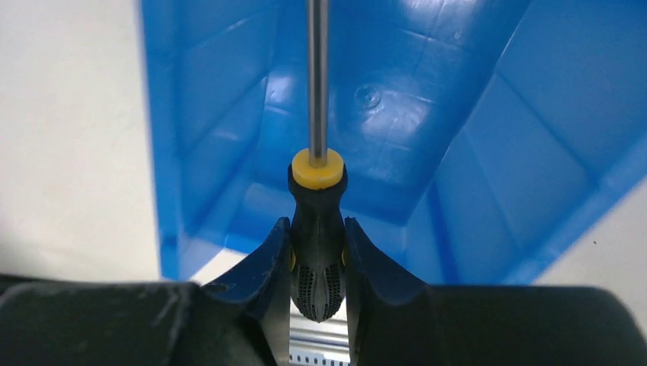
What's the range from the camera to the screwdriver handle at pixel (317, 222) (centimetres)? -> 12.0 cm
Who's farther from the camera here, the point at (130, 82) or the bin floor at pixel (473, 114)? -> the point at (130, 82)
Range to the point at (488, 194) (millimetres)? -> 157 mm
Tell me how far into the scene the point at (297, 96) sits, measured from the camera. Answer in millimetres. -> 213 mm
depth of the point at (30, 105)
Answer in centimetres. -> 25.3 cm
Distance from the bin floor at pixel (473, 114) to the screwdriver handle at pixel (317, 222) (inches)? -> 5.2 in
